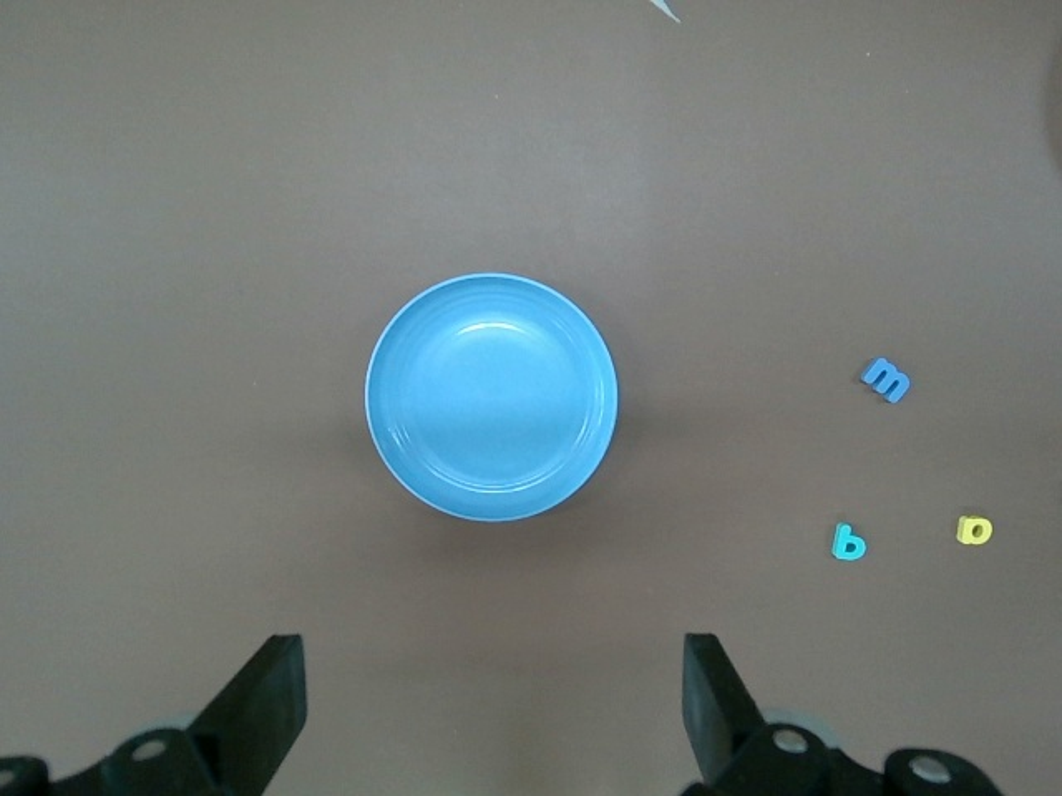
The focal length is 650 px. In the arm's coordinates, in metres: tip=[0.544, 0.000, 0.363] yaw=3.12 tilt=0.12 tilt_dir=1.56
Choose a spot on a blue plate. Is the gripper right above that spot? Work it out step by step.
Blue plate: pixel (493, 400)
Spot straight below the gripper: (522, 389)
Offset right in the picture ≈ -0.023 m
Offset up in the picture ≈ -0.008 m
Picture right, in the arm's axes = (cos(yaw), sin(yaw)) = (cos(3.12), sin(3.12)) = (-1.000, 0.022)
Picture up, in the arm's axes = (-sin(yaw), cos(yaw)) = (-0.022, -1.000)
Move = offset right · picture right + offset up · picture up = -0.023 · (-1.000, 0.022) + (-0.008) · (-0.022, -1.000) = (0.023, 0.007) m
Goal = tip + move = (0.544, 0.000) + (0.023, 0.007) = (0.567, 0.007) m
Distance to move = √(0.023² + 0.007²) = 0.024 m
Lined up (within 0.02 m)? 0.024 ≥ 0.02, so no
